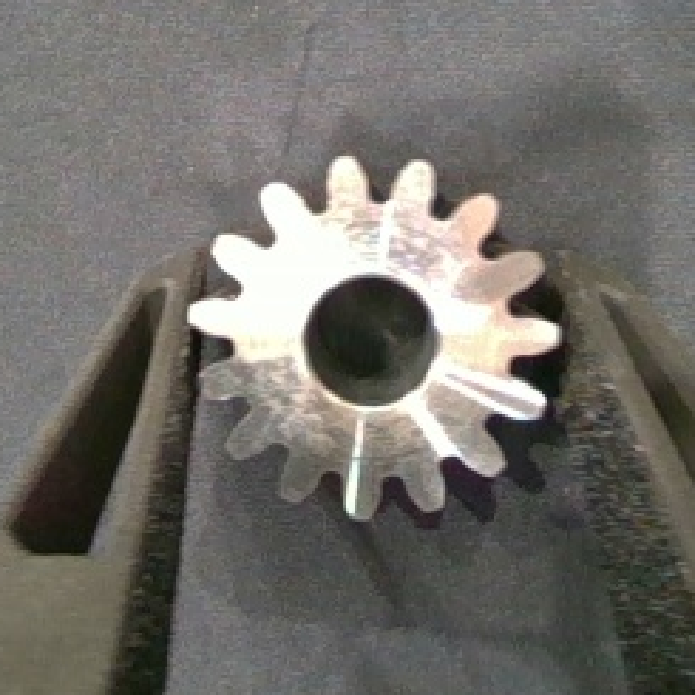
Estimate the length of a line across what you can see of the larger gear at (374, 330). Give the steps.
True size: about 3.8 cm
Edge pixels: (346, 156), (400, 481)
Apparent size = sqrt((400 - 346)^2 + (481 - 156)^2) = 329 px
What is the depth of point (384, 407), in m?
0.104
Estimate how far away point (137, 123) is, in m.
0.128
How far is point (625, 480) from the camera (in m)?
0.092
